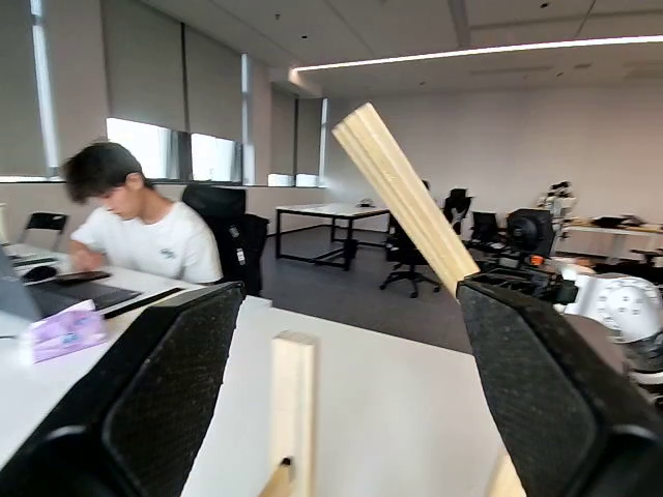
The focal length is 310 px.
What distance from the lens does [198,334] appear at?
71 mm

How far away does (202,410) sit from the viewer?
0.072 meters

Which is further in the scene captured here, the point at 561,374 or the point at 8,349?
the point at 8,349

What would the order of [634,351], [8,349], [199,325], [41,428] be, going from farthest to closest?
[8,349], [634,351], [199,325], [41,428]

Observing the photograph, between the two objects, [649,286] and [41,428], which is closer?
[41,428]

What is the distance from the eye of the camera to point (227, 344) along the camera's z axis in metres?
0.088

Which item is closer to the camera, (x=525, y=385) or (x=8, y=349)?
(x=525, y=385)

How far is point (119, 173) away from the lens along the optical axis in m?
0.913

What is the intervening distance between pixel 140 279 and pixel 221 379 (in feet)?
3.503

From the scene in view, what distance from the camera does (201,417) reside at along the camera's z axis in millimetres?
72

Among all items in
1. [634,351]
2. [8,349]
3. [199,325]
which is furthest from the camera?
[8,349]

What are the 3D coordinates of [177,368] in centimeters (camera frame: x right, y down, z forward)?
(-3.3, 2.0, 6.4)

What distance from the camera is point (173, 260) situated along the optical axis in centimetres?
101.3

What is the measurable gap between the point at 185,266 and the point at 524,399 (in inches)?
43.49

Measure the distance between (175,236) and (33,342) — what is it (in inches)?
20.25

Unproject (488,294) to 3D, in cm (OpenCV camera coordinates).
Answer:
(3.8, 0.7, 8.1)

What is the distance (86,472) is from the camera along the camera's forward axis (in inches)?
1.85

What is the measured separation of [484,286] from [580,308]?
337 mm

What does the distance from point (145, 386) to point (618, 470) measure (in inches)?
3.00

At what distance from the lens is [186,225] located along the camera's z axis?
1.024 m

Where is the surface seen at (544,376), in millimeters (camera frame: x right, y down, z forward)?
(37, 20, 58)

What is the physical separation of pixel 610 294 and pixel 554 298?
65mm

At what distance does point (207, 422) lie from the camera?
0.074m
